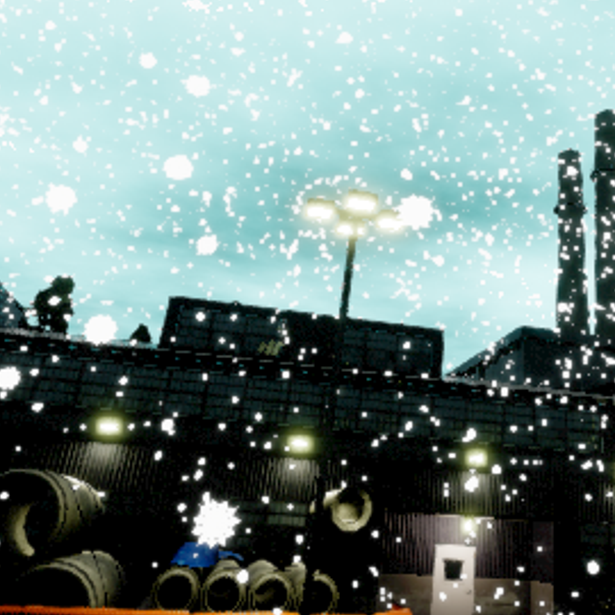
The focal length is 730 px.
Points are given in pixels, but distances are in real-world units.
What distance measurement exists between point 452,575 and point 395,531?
99.2 inches

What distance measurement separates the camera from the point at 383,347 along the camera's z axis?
99.7 feet

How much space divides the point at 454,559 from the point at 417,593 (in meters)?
1.67

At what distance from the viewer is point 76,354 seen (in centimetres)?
2626

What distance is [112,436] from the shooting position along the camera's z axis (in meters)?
25.8

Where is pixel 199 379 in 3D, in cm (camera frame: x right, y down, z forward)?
(-322, 213, 2651)

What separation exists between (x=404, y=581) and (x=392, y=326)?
910 centimetres

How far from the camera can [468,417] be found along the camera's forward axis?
88.3ft

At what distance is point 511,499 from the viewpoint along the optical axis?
86.0 feet

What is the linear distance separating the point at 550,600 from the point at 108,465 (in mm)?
15084

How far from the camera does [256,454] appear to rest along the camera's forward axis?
25.9 m

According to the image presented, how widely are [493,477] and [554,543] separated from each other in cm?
301

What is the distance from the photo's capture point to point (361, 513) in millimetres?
21085

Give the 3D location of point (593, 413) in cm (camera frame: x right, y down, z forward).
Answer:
(1100, 401, 2733)

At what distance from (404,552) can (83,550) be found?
1028 cm

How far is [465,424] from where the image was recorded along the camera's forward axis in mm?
26850

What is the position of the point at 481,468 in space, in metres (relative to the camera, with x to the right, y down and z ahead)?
(6.36, 5.50, 26.39)

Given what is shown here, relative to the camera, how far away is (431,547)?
2763 cm
